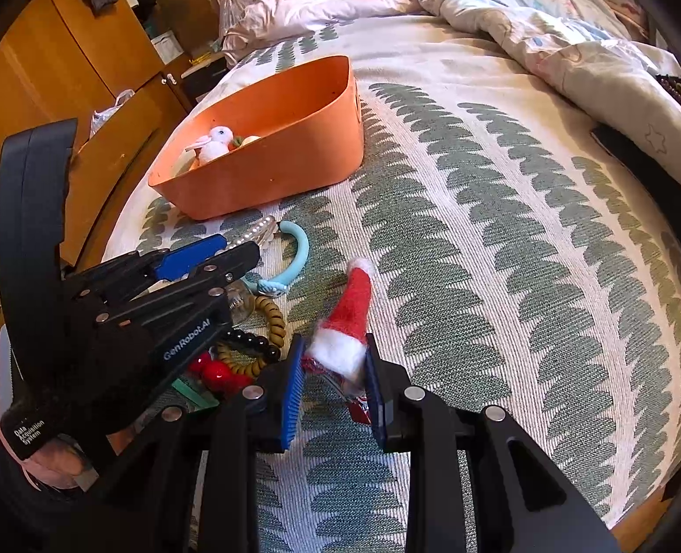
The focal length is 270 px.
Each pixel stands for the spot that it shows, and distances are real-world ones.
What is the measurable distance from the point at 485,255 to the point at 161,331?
6.35 inches

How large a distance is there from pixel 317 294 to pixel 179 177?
0.138 m

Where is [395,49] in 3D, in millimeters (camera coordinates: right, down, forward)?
(98, -387, 335)

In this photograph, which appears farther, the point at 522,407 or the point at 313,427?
the point at 313,427

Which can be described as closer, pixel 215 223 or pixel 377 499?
pixel 377 499

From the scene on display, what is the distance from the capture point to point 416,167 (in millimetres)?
174

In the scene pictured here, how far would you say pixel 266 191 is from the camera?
19.9 centimetres

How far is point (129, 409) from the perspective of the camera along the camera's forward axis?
6.2 centimetres

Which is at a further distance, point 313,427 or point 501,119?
point 501,119

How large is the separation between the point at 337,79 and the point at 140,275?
0.810 feet

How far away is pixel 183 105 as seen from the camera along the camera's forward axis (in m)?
1.219

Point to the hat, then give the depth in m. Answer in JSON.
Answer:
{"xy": [352, 317], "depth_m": 0.111}

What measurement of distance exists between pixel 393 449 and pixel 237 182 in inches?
7.53

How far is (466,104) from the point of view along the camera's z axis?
0.205 m

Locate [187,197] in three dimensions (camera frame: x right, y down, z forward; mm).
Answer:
(-130, -67, 197)

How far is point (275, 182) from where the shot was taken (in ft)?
0.619

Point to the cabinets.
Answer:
[95,50]

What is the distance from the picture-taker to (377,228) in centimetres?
16.4

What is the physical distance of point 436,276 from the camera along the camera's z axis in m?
0.143
